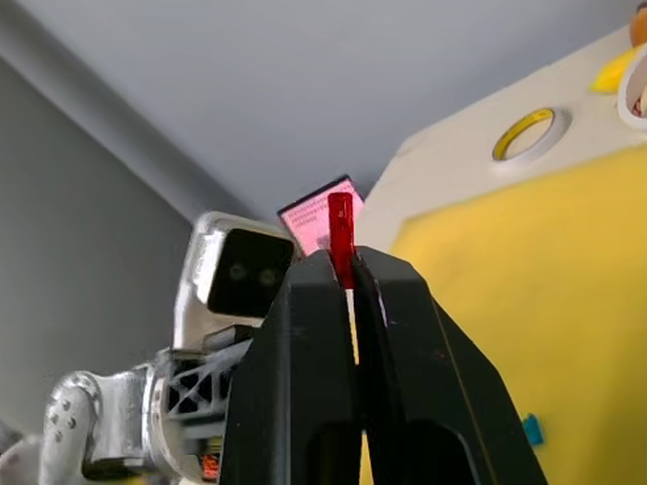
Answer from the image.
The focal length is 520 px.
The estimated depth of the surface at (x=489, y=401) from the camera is 6.4 centimeters.
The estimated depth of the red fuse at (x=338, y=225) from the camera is 9.5 centimeters.
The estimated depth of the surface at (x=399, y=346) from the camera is 6.7 centimeters.
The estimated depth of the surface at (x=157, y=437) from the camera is 22.4 centimeters.
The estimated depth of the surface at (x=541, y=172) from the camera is 47.8 centimeters.
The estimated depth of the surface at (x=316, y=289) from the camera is 7.3 centimeters.
